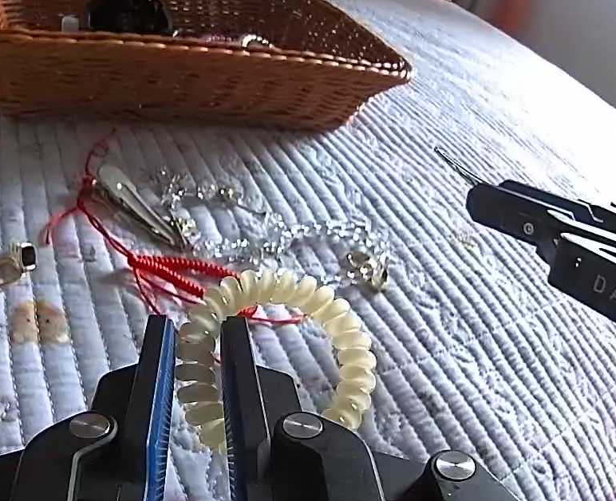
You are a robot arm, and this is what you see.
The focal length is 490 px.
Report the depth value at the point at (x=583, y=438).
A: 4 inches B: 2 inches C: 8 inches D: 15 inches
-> C
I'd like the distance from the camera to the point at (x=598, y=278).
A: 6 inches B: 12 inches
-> A
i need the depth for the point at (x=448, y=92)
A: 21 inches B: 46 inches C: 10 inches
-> A
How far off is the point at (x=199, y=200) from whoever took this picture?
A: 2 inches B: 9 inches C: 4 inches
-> B
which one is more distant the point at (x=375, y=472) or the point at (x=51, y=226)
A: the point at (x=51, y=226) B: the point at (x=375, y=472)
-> A
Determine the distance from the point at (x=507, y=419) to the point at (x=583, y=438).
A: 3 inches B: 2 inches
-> B
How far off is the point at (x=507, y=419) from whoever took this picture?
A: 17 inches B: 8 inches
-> B
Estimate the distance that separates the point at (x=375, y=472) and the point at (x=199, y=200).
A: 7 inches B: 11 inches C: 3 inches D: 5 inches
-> A
